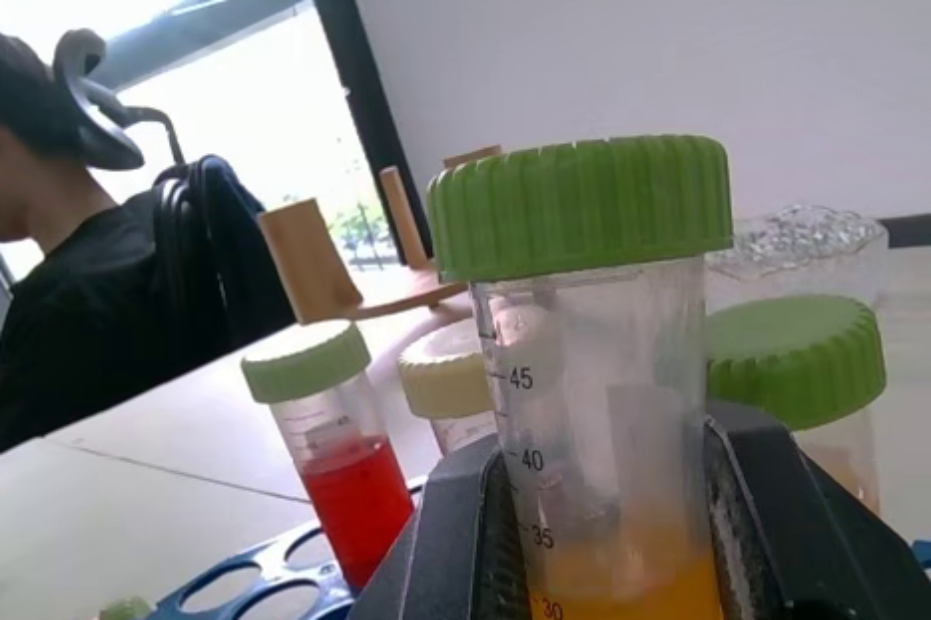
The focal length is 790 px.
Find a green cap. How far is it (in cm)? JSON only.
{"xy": [581, 206], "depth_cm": 7.6}
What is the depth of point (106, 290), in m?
1.012
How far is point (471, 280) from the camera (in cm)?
8.3
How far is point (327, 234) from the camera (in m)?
0.677
